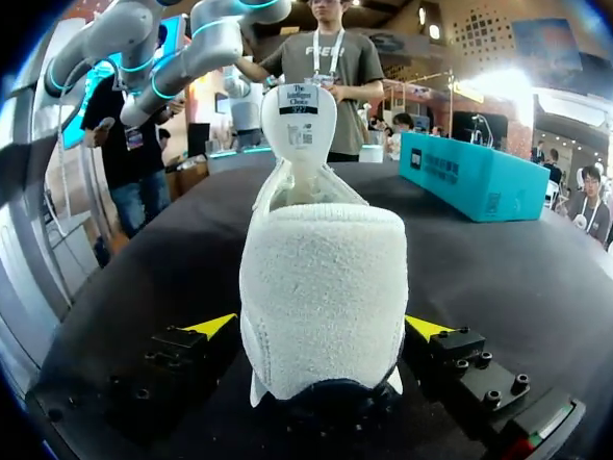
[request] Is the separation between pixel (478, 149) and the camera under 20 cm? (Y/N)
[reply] N
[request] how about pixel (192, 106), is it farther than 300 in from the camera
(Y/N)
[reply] N
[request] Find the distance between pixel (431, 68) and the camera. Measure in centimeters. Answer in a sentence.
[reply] The z-distance from the camera to pixel (431, 68) is 405.5 cm.
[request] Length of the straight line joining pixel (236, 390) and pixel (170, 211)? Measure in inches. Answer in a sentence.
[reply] The Euclidean distance from pixel (236, 390) to pixel (170, 211) measures 17.1 in.
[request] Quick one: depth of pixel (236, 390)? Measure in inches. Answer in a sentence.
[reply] Pixel (236, 390) has a depth from the camera of 4.4 in.
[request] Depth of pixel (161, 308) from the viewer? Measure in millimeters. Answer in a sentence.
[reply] The depth of pixel (161, 308) is 177 mm.
